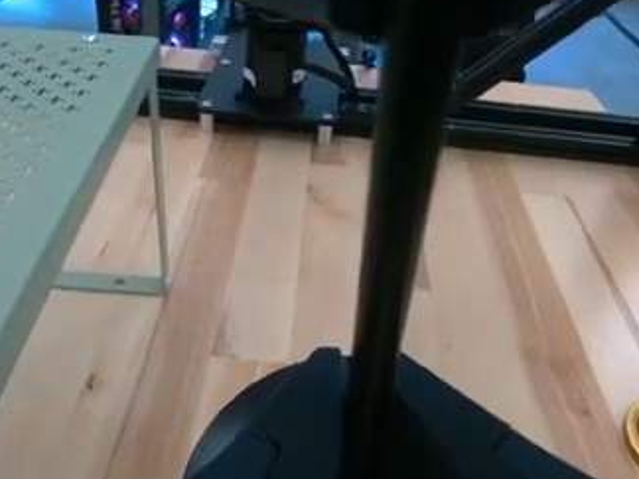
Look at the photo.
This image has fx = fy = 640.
**Camera-wise, the point at (22, 265) or the point at (338, 221), which is closer?**
point at (22, 265)

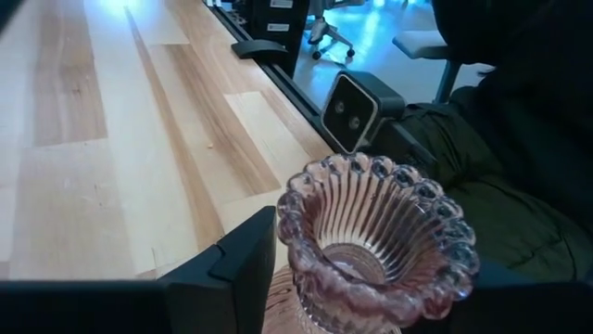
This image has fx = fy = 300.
**Camera-wise, the point at (99, 100) or the point at (70, 259), which is closer?**
point at (70, 259)

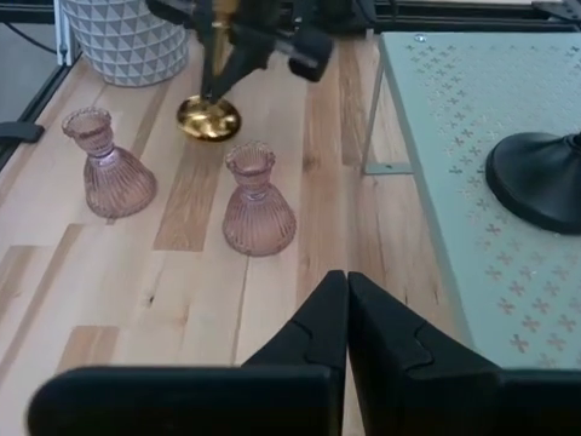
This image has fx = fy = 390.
**Camera-wise, the point at (493, 127) or the point at (30, 138), which is closer?**
point at (493, 127)

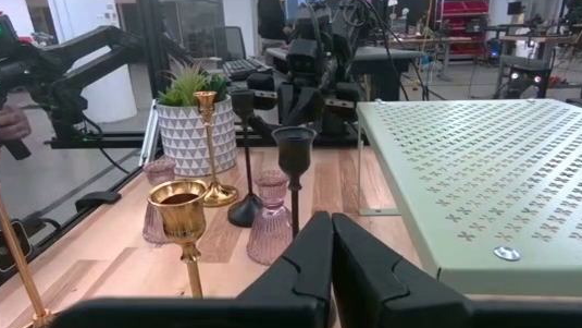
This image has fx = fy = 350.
**Camera-wise, the point at (202, 149) or the point at (112, 217), which is closer?**
point at (112, 217)

